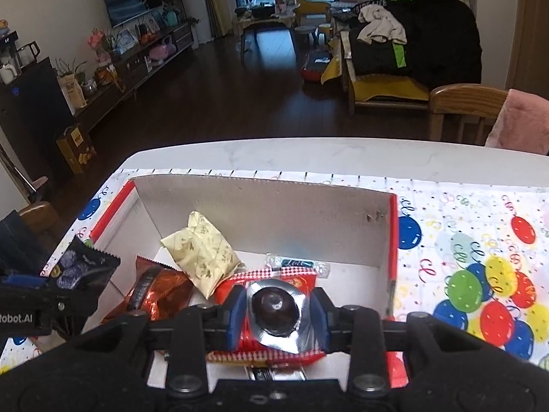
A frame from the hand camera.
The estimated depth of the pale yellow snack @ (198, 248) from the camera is 12 in.
